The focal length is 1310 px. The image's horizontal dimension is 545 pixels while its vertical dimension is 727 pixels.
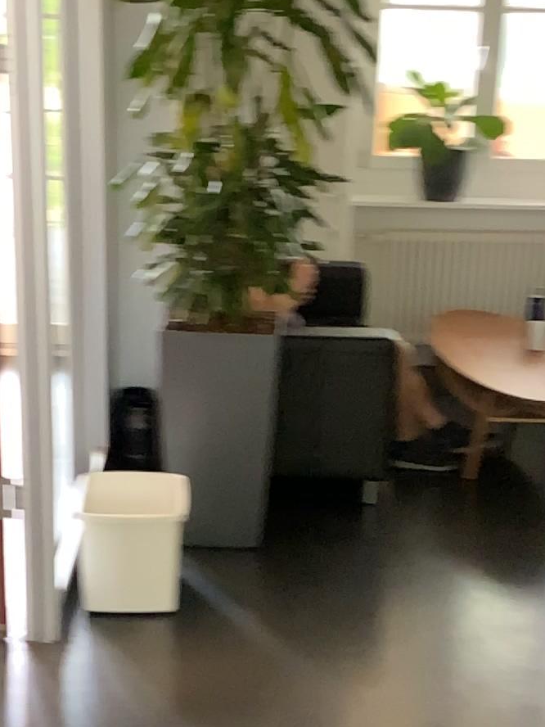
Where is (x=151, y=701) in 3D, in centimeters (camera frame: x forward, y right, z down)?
(330, -31, 86)

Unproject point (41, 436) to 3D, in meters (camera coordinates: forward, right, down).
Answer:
(3.53, -0.63, 0.20)

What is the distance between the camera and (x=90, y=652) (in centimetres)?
357

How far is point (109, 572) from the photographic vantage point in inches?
148

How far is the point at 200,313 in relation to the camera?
417cm

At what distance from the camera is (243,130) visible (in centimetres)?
412

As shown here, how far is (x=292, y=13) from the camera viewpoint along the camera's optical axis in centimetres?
391

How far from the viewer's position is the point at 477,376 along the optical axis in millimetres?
4824

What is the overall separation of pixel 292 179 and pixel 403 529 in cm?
129

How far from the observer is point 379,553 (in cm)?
433

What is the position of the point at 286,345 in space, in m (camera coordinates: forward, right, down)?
(4.62, 0.05, -0.06)

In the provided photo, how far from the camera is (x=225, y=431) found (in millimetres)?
4261

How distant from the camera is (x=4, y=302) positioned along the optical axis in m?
3.24
